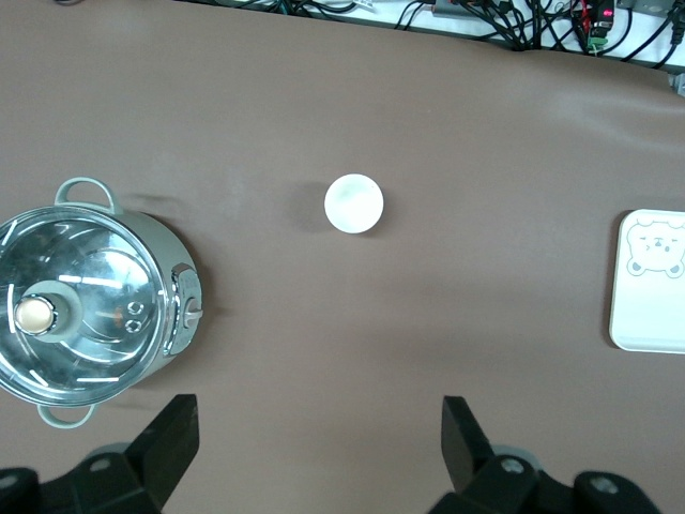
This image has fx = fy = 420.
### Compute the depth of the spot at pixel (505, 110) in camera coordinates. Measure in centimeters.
63.0cm

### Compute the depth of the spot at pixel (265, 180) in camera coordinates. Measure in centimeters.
62.3cm

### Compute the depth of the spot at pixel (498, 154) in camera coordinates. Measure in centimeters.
63.3cm

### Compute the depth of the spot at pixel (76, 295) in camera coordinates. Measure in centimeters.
46.5cm

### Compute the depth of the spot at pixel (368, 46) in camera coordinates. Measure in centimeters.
61.8cm

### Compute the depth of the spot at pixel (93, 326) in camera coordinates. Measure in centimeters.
57.2cm

